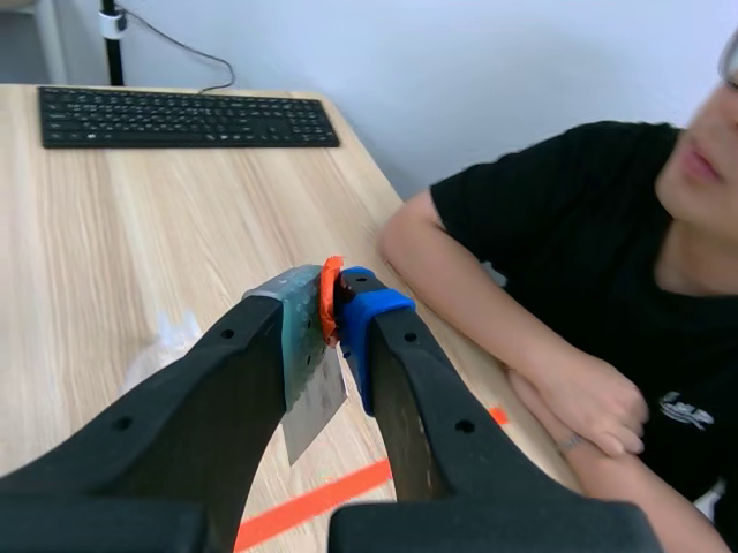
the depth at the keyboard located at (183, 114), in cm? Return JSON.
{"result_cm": 65.7}
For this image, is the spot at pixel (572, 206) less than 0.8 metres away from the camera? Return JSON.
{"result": true}
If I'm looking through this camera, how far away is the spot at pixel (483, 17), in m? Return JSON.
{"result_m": 0.681}
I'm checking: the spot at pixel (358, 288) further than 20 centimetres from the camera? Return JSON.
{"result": false}
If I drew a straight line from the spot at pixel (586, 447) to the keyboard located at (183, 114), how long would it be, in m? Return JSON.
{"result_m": 0.677}
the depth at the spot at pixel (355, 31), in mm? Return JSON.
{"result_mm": 749}
